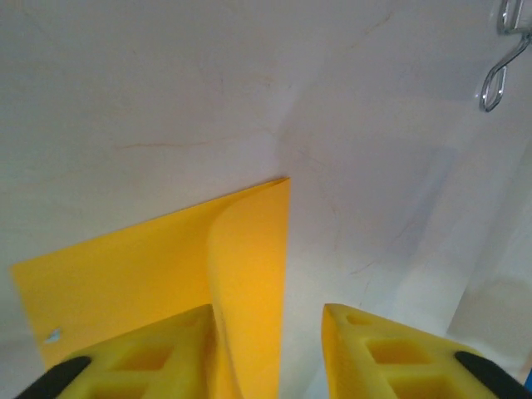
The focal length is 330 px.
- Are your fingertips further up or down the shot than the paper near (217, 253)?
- down
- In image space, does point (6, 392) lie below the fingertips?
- yes
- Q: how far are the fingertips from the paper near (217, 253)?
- 40 mm
